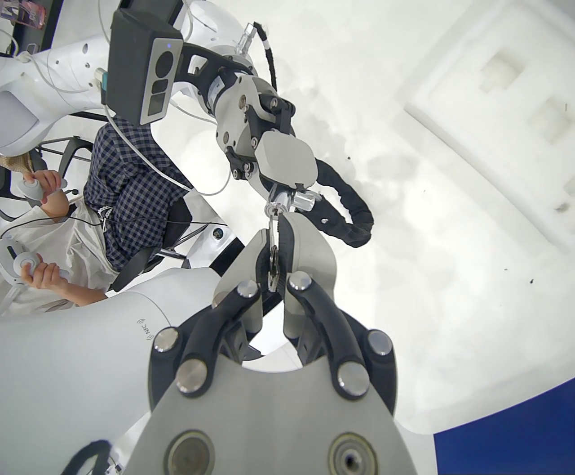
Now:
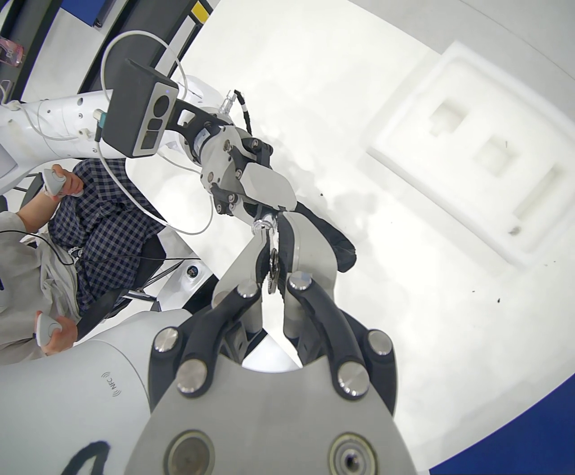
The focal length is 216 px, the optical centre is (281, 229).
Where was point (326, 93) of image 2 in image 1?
[361, 39]
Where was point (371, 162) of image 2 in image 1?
[408, 121]
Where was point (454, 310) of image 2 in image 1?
[482, 286]
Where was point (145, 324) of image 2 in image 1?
[176, 279]
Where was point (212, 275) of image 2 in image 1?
[235, 238]
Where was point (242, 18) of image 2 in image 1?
out of view
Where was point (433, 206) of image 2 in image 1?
[474, 174]
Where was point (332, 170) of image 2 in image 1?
[362, 131]
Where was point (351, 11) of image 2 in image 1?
out of view
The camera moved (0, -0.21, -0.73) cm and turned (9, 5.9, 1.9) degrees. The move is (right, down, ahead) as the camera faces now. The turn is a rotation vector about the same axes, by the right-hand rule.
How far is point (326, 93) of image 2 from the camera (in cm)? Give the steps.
Match in image 1: (361, 39)
Lens distortion: too large to triangulate
Depth ≈ 40.1 cm
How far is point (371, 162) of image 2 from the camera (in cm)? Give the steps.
Match in image 1: (408, 121)
Lens distortion: too large to triangulate
Depth ≈ 38.5 cm
